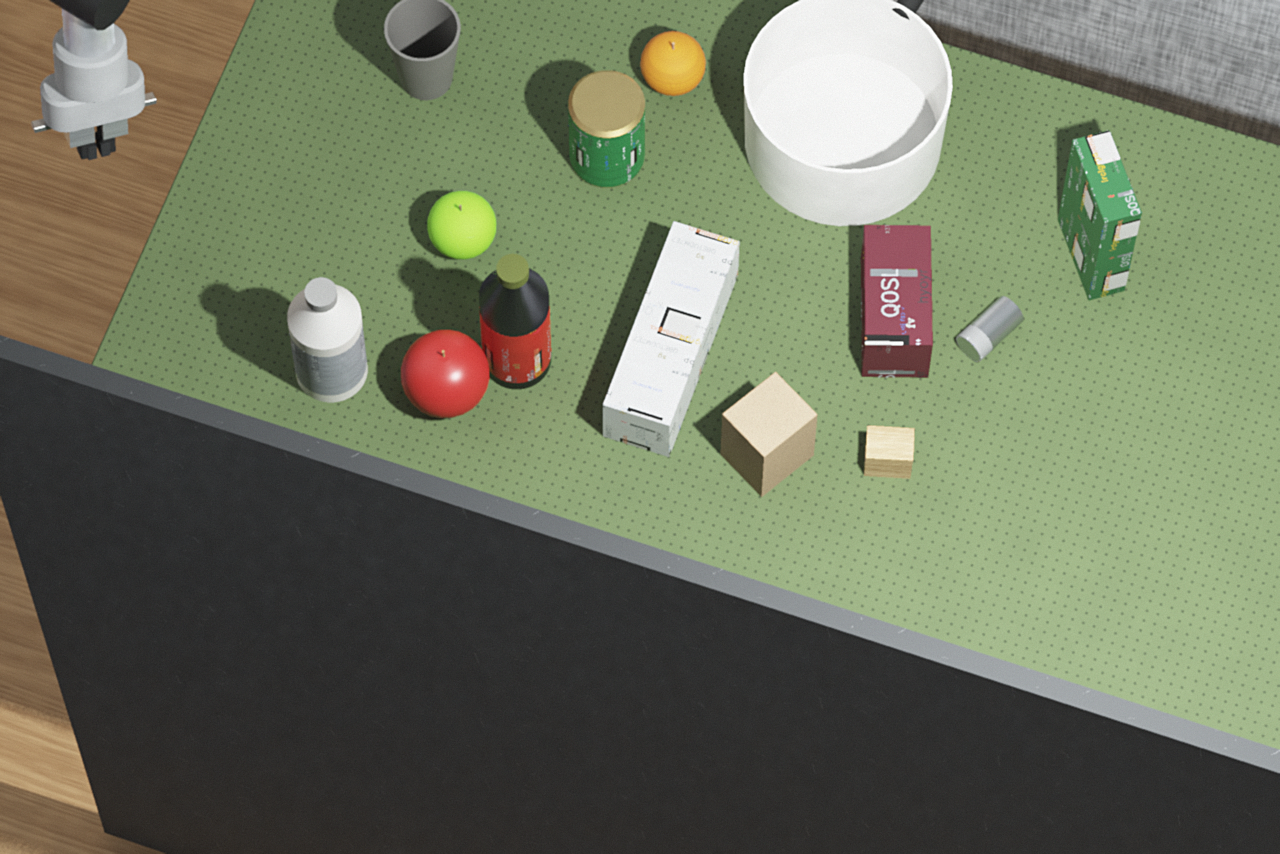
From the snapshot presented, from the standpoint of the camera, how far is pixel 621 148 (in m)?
4.344

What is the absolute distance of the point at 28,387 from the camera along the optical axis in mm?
3944

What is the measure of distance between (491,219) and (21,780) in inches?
42.83

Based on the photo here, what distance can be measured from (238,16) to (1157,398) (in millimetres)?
1601

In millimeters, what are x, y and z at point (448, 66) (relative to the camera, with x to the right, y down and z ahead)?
(-187, -353, 4403)

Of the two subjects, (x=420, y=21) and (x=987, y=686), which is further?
(x=420, y=21)

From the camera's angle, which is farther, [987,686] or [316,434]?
[316,434]

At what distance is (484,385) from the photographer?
4.272m

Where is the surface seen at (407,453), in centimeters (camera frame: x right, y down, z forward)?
(-22.2, 2.5, 429.4)

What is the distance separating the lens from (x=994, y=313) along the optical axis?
4.322m

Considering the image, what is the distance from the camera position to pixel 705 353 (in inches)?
170.03

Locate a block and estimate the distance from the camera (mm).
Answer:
[889, 452], 4249 mm

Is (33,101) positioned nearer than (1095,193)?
No

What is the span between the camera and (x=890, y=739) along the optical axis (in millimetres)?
3979

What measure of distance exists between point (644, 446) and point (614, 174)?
0.932ft

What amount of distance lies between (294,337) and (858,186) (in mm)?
563

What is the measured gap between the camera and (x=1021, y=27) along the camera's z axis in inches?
192.91

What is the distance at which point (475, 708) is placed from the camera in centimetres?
427.3
